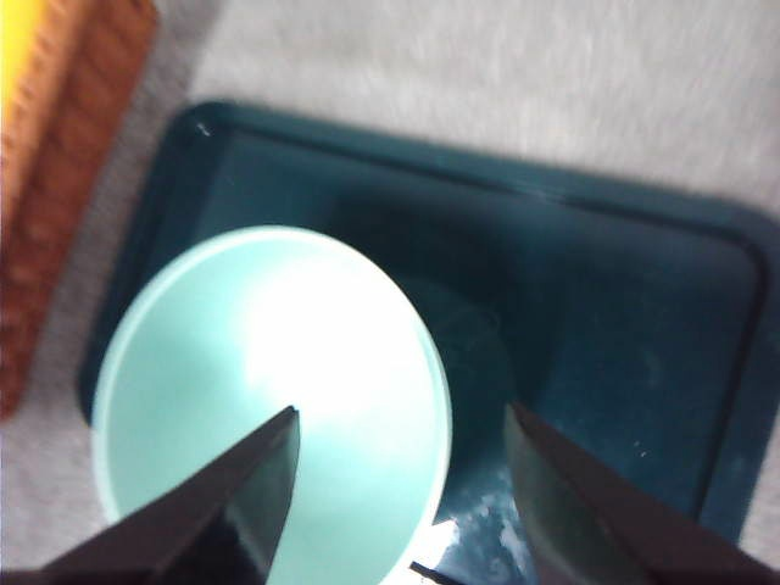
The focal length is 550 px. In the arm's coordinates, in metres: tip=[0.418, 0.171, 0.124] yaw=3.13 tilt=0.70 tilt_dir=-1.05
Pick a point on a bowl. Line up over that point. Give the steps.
Bowl: at (269, 390)
Where the gripper would land: (442, 421)
Offset right in the image ~ -0.087 m
Offset up in the image ~ 0.010 m
Image right, in the arm's axes = (cos(yaw), sin(yaw)) = (cos(3.13), sin(3.13)) = (-1.000, 0.012)
Image up, in the arm's axes = (-sin(yaw), cos(yaw)) = (-0.012, -1.000)
Move = offset right * image right + offset up * image up = -0.087 * (-1.000, 0.012) + 0.010 * (-0.012, -1.000) = (0.087, -0.011) m
Target = tip + move = (0.418, 0.171) + (0.087, -0.011) = (0.505, 0.160) m
Length of the move = sqrt(0.087**2 + (-0.011)**2) = 0.088 m
Lined up to begin with (within 0.02 m)? 0.088 >= 0.02, so no
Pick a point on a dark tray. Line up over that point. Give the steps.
Dark tray: at (609, 306)
Where the gripper would land: (442, 421)
Offset right in the image ~ 0.043 m
Offset up in the image ~ 0.039 m
Image right, in the arm's axes = (cos(yaw), sin(yaw)) = (cos(3.13), sin(3.13)) = (-1.000, 0.012)
Image up, in the arm's axes = (-sin(yaw), cos(yaw)) = (-0.012, -1.000)
Move = offset right * image right + offset up * image up = 0.043 * (-1.000, 0.012) + 0.039 * (-0.012, -1.000) = (-0.043, -0.038) m
Target = tip + move = (0.418, 0.171) + (-0.043, -0.038) = (0.375, 0.133) m
Length of the move = sqrt((-0.043)**2 + (-0.038)**2) = 0.057 m
Lined up to begin with (within 0.02 m)? 0.057 >= 0.02, so no
